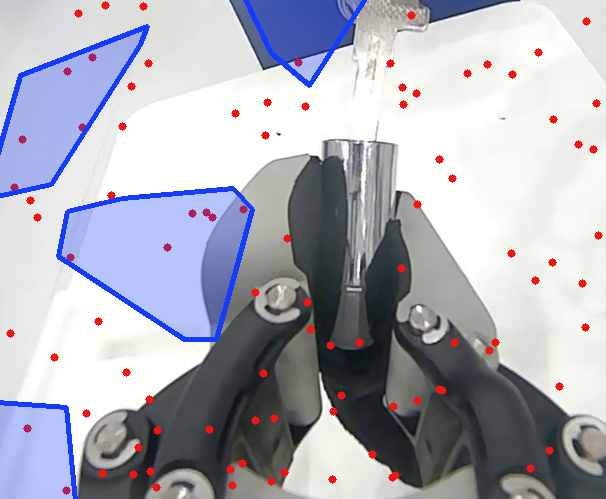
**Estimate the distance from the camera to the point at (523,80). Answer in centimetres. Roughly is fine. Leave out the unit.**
47

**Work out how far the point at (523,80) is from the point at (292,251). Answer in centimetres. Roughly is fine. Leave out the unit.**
48

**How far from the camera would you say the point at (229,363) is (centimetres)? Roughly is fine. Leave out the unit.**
8

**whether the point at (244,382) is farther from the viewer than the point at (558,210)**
No

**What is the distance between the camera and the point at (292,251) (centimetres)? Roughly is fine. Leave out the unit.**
9

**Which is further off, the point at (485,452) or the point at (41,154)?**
point at (41,154)

